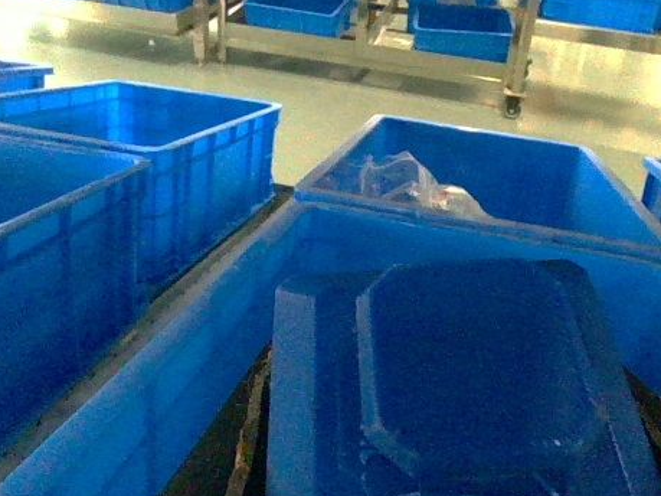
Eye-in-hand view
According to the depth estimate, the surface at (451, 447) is 0.062 metres from the camera.
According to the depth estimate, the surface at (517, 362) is 0.069 metres from the camera.
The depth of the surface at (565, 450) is 0.063 metres.
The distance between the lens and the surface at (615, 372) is 0.071 metres.
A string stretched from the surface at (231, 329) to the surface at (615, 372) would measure 0.302 metres.
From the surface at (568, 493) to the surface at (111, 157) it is 0.575 metres.
